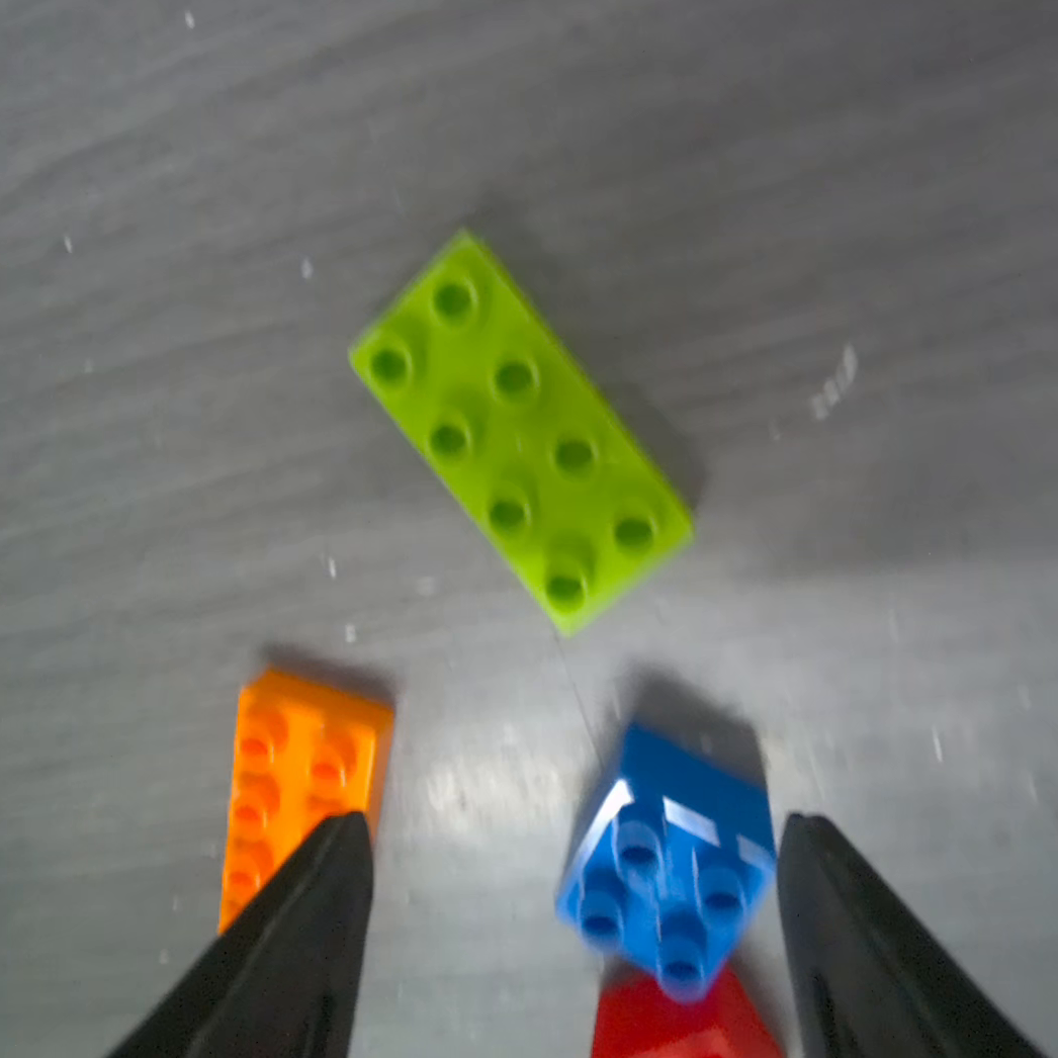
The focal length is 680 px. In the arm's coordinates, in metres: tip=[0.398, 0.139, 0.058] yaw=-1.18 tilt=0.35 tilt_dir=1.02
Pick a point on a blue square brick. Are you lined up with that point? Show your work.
Blue square brick: pixel (665, 874)
Going straight down, the gripper lands at: (646, 685)
Gap right in the picture ≈ 0.007 m
Gap up in the picture ≈ -0.023 m
Picture right, in the arm's axes = (cos(yaw), sin(yaw)) = (cos(-1.18), sin(-1.18)) = (0.381, -0.925)
Picture up, in the arm's axes = (-sin(yaw), cos(yaw)) = (0.925, 0.381)
Move = gap right · picture right + gap up · picture up = 0.007 · (0.381, -0.925) + (-0.023) · (0.925, 0.381) = (-0.019, -0.015) m
Goal = tip + move = (0.398, 0.139) + (-0.019, -0.015) = (0.379, 0.124) m
Length of the move = √((-0.019)² + (-0.015)²) = 0.024 m
Lined up (within 0.02 m)? 0.024 ≥ 0.02, so no
